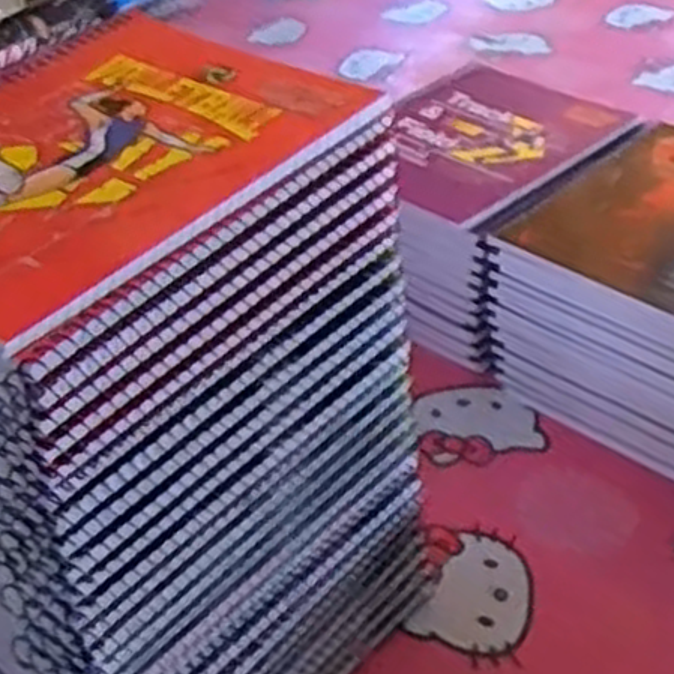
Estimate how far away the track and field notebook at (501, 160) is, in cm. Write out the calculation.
Edge pixels: (402, 198), (634, 117)
True span ≈ 17.8 cm
Apparent span = sqrt((634 - 402)^2 + (198 - 117)^2) = 246 px
Focal length ≈ 1110 px
Distance from the camera = focal length * true span / apparent span = 1110 * 17.8 / 246 = 80.3 cm
